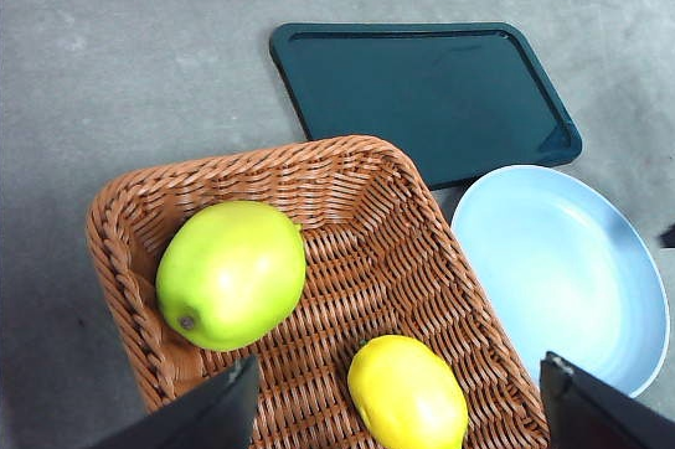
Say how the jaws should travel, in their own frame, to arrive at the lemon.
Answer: Should be 0 centimeters right, 10 centimeters down and 15 centimeters forward.
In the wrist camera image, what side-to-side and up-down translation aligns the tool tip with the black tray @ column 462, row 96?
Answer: Slide 5 centimeters right and 3 centimeters up.
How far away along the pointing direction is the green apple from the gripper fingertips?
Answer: I'd say 15 centimeters.
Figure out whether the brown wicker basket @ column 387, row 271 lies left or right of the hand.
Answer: For the brown wicker basket, it's left.
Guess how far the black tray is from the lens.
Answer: Maybe 51 centimeters.
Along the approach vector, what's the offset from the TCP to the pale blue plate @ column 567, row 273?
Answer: Around 33 centimeters to go.
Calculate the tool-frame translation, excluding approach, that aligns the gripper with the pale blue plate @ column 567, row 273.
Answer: In the gripper's own frame, pointing the fingers straight at the pale blue plate @ column 567, row 273 calls for a shift of 14 centimeters right and 11 centimeters down.
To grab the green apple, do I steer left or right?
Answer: For the green apple, it's left.
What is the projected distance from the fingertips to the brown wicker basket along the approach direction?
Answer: The brown wicker basket is 26 centimeters ahead.
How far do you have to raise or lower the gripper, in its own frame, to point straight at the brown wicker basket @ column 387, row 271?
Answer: In the end effector's frame, the vertical correction needed to align with the brown wicker basket @ column 387, row 271 is 7 centimeters down.
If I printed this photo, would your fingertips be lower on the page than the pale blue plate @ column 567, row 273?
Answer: Yes.
